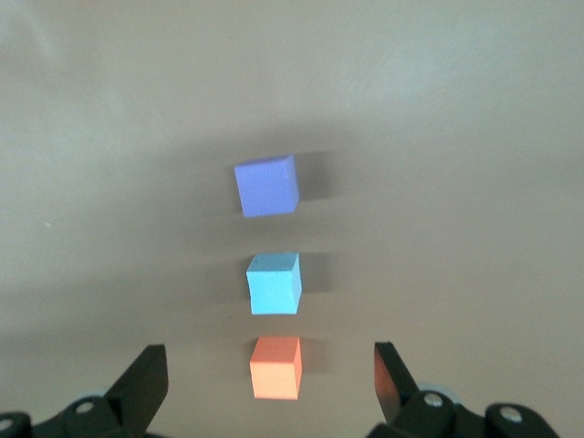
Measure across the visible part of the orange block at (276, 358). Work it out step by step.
True size ≈ 8.4 cm
Edge pixels: (276, 337), (276, 398)
Size in pixels = 398 − 337 = 61 px
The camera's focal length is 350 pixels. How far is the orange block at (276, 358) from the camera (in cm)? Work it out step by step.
Distance = focal length × true size ÷ size in pixels = 350 × 8.4 ÷ 61 = 48.2 cm
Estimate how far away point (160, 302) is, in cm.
55.2
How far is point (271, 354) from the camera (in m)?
0.504
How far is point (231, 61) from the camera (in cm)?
42.6
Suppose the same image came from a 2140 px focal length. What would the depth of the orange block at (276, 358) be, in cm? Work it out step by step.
Distance = focal length × true size ÷ size in pixels = 2140 × 8.4 ÷ 61 = 294.7 cm
